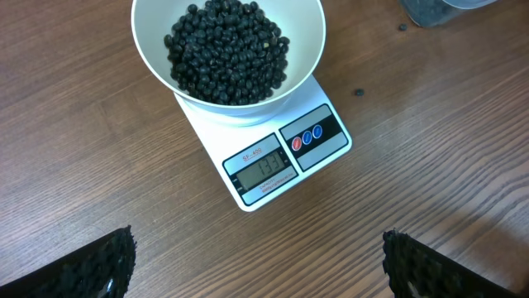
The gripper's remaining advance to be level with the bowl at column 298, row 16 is 9.3 inches.
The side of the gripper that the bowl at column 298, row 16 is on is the right.
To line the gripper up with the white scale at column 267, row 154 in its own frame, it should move 0.1 inches right and 2.5 inches down.
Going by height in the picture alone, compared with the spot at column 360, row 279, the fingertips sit higher.
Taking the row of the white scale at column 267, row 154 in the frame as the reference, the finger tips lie below it.
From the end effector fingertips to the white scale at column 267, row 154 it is 7.9 inches.
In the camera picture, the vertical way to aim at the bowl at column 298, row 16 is up.
